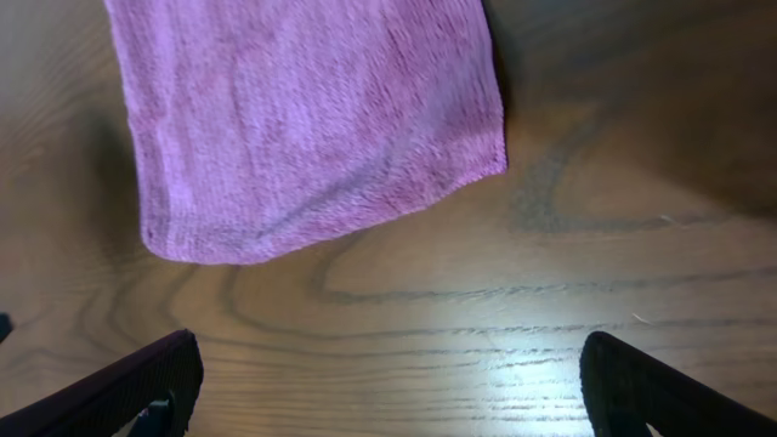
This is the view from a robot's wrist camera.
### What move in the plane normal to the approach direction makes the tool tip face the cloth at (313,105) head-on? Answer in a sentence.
Move 1.7 in to the left and 1.4 in up to align with the cloth.

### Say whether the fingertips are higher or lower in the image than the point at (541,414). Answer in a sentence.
In the image, the fingertips appear higher than the point at (541,414).

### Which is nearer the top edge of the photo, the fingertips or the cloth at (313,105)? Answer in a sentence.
The cloth at (313,105) is closer to the top edge than the fingertips.

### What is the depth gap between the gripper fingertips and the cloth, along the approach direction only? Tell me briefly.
Approx. 6.3 in.

